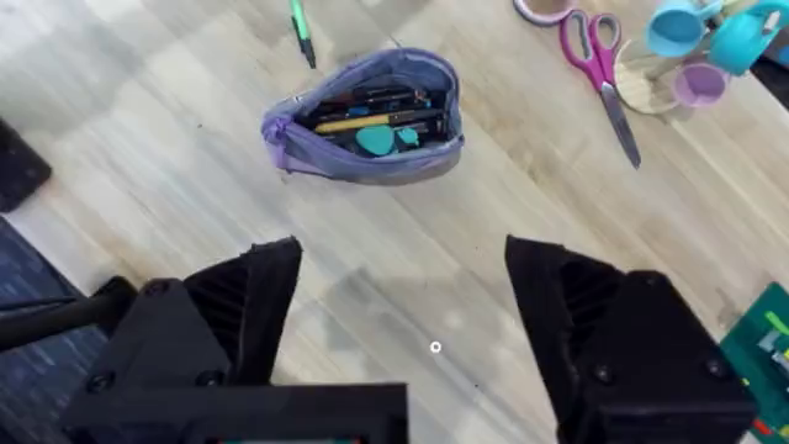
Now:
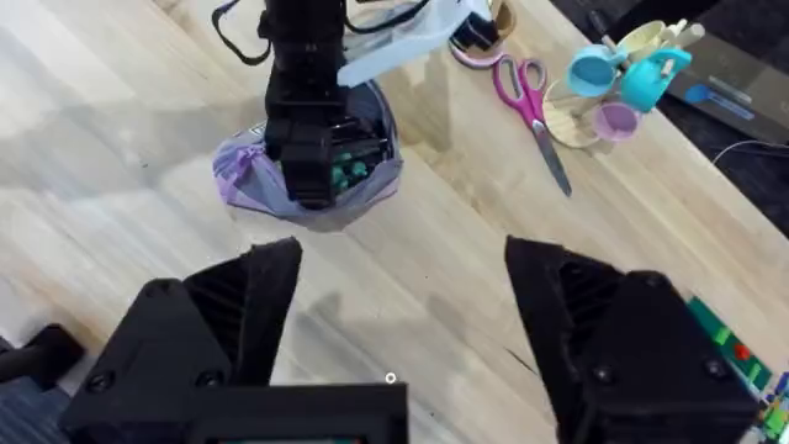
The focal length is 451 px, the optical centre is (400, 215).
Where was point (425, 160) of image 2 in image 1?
[482, 126]
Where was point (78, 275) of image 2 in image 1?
[139, 231]
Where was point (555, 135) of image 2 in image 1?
[626, 99]
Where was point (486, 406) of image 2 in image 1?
[532, 381]
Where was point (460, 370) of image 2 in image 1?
[506, 342]
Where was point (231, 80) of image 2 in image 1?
[282, 38]
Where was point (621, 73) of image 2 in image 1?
[712, 29]
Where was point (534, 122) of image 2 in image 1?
[603, 85]
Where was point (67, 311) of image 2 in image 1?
[129, 265]
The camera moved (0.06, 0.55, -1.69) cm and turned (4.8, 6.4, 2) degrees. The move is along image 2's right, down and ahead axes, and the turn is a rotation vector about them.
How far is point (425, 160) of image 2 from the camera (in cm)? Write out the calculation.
Match in image 1: (482, 126)
Lens distortion: small
Corrected for the turn = (482, 126) rotated by (-4.8, -6.4, -2) degrees = (428, 164)
Disparity in y = 164 − 160 = 4 px, too small to triangulate
Depth by eye ≈ 57.9 cm
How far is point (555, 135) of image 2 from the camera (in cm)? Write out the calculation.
Match in image 1: (626, 99)
Lens distortion: small
Corrected for the turn = (626, 99) rotated by (-4.8, -6.4, -2) degrees = (560, 137)
Disparity in x = 560 − 555 = 5 px, too small to triangulate
Depth by eye ≈ 61.8 cm
